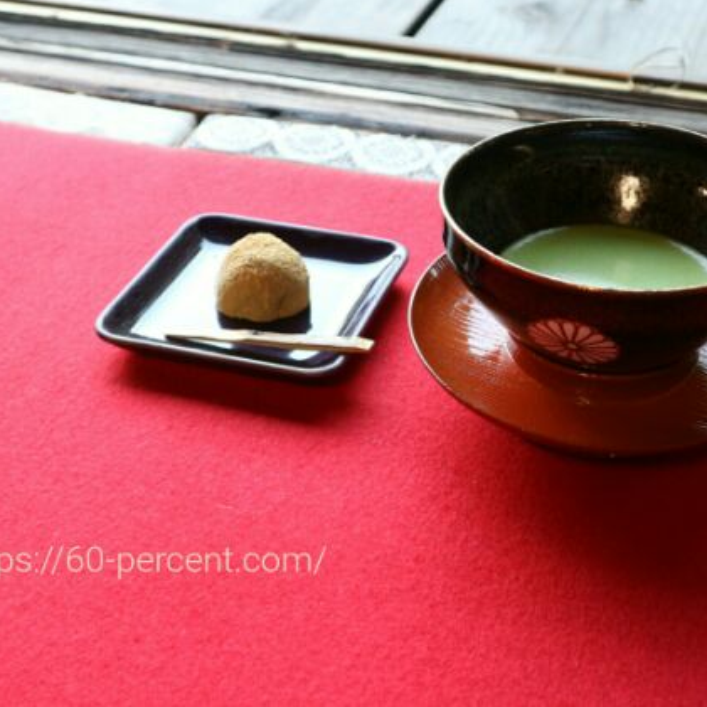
Tell me the distance from the camera to the dark glazed tea bowl @ (625, 197). 24.3 inches
The black square plate closer than 50 inches to the lens? Write 1 for yes and 0 for no. 1
How far does the red lacquer saucer lie from the point of view of this shot? 22.2 inches
depth check: the spot at (214, 135) beyond the spot at (470, 374)? Write 1 for yes and 0 for no. 1
Tell me the distance from the camera to the spot at (509, 467). 22.5 inches
How far away from the viewer does the spot at (49, 278) sit? 26.6 inches
